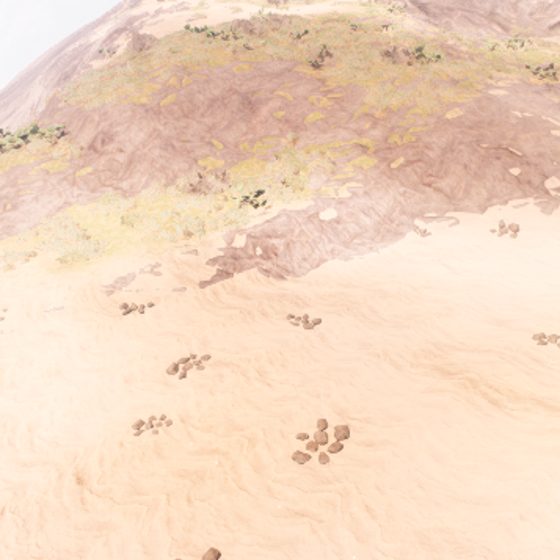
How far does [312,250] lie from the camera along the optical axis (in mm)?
11612

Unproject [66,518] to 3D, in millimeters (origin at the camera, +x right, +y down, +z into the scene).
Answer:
(-2196, 2460, 5003)

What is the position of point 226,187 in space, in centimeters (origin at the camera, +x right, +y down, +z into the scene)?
(-138, -234, 1310)

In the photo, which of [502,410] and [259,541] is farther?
[502,410]

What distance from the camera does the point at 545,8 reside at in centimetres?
3330

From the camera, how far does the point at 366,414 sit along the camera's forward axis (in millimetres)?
6249

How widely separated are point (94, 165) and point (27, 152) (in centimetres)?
211

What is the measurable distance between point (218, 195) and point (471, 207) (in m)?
6.59

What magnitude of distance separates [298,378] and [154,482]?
2552 millimetres

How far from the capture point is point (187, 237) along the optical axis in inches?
446

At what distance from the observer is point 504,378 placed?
6808 mm

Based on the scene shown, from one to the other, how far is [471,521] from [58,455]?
4653 millimetres

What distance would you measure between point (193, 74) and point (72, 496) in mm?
14177

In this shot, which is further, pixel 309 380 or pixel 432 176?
pixel 432 176

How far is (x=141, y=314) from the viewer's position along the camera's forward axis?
9.22m

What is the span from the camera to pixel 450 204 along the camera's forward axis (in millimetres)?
13398

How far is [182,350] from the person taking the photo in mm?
8042

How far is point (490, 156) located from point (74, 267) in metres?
11.4

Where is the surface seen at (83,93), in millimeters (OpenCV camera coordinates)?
(-6236, -5868, 16403)

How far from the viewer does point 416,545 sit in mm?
4384

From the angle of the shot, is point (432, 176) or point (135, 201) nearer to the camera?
point (135, 201)

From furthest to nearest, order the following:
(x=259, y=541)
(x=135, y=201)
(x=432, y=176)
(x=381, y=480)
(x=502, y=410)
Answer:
(x=432, y=176) > (x=135, y=201) > (x=502, y=410) > (x=381, y=480) > (x=259, y=541)

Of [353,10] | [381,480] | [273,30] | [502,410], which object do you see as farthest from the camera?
[353,10]
